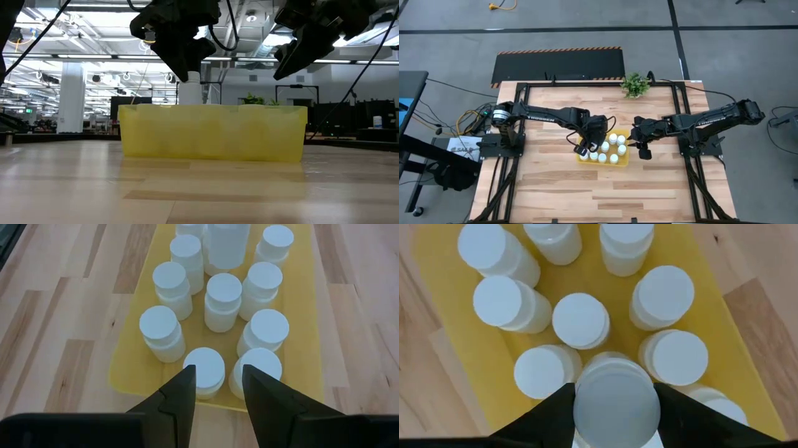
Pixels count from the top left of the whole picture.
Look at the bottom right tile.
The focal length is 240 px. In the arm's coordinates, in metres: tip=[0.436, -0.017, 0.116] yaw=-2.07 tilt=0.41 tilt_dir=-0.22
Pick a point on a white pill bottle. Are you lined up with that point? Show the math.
White pill bottle: pixel (615, 410)
Spot straight below the gripper: (617, 394)
Error right in the picture ≈ 0.000 m
Error up in the picture ≈ -0.004 m
Picture right, in the arm's axes = (cos(yaw), sin(yaw)) = (cos(-2.07), sin(-2.07)) = (-0.479, -0.878)
Picture up, in the arm's axes = (-sin(yaw), cos(yaw)) = (0.878, -0.479)
Move = error right · picture right + error up · picture up = 0.000 · (-0.479, -0.878) + (-0.004) · (0.878, -0.479) = (-0.004, 0.002) m
Goal = tip + move = (0.436, -0.017) + (-0.004, 0.002) = (0.432, -0.015) m
Distance to move = √((-0.004)² + 0.002²) = 0.004 m
Lined up (within 0.02 m)? 0.004 < 0.02, so yes
